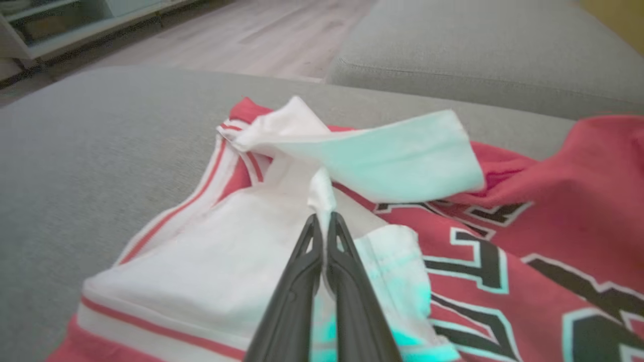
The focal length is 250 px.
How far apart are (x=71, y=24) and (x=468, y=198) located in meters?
2.369

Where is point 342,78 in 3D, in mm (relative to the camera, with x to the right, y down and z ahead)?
(36, -219, 438)

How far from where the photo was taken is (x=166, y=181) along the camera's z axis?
0.175 m

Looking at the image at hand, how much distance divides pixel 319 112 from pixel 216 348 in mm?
199

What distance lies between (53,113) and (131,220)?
25.7cm

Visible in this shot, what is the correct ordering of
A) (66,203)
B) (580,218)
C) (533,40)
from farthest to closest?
(533,40) > (66,203) > (580,218)

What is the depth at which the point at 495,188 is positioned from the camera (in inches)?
4.95

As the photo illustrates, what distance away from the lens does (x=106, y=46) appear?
65.97 inches

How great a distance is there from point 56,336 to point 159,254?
0.237 feet

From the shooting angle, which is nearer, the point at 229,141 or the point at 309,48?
the point at 229,141

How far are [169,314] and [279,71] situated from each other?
1.313 m

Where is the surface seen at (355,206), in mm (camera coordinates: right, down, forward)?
(18, 3, 133)

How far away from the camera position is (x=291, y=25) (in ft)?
5.545

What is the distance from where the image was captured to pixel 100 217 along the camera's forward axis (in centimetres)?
15.8

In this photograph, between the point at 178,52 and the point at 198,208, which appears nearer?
the point at 198,208

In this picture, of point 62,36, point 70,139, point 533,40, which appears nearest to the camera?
point 70,139

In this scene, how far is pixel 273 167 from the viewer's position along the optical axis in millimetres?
150

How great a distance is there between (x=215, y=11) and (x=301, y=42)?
121.6 centimetres

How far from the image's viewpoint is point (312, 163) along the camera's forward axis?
0.131m

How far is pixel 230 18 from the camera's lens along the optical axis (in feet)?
6.237

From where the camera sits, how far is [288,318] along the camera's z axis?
0.061 metres

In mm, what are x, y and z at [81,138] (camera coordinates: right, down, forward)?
(-227, -60, 226)

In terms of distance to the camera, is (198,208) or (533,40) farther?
(533,40)
